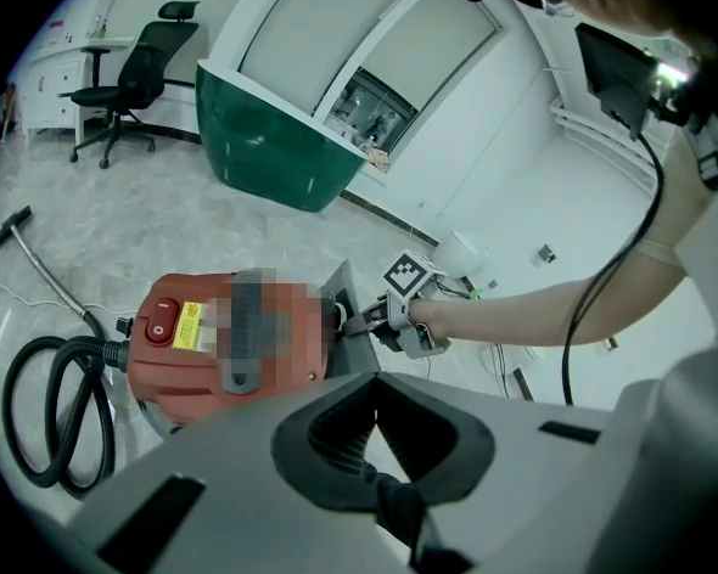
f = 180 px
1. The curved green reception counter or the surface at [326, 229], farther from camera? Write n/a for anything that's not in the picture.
the surface at [326, 229]
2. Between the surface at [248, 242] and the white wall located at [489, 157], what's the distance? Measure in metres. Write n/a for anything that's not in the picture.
2.5 m
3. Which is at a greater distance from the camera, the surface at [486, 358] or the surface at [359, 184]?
the surface at [359, 184]
